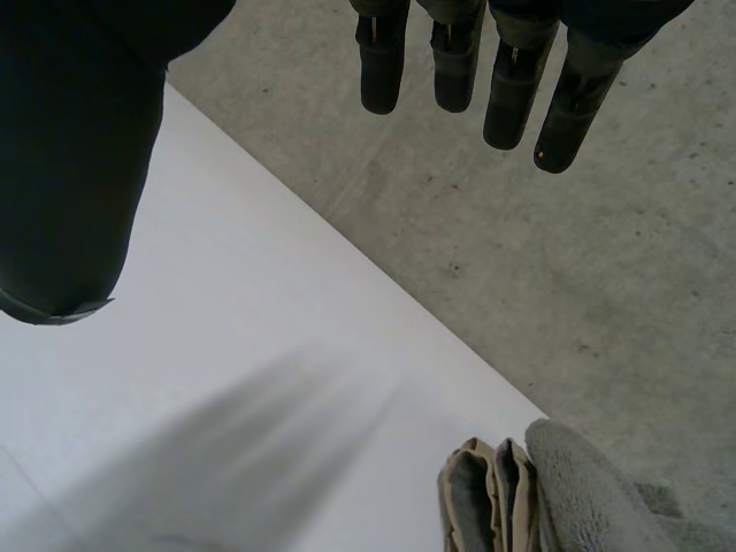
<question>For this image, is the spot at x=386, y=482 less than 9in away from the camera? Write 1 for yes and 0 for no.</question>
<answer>0</answer>
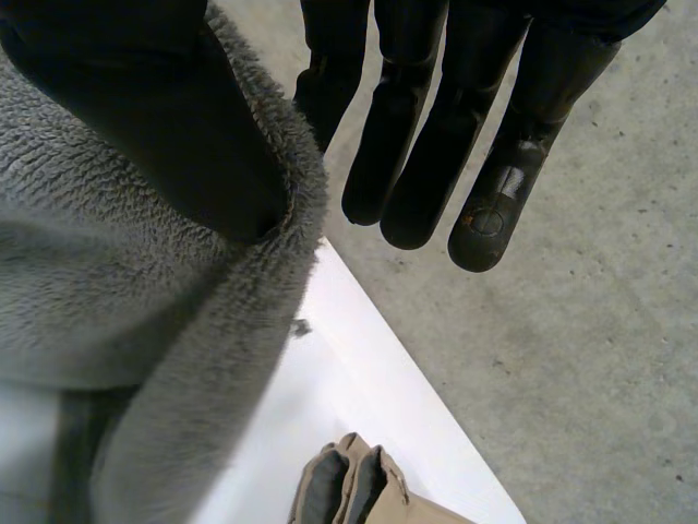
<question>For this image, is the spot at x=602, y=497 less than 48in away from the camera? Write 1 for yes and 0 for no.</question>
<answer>1</answer>
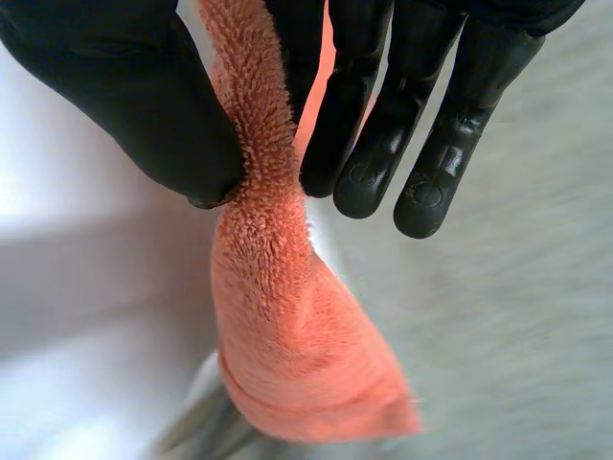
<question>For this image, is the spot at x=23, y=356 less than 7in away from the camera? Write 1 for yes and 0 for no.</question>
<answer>0</answer>
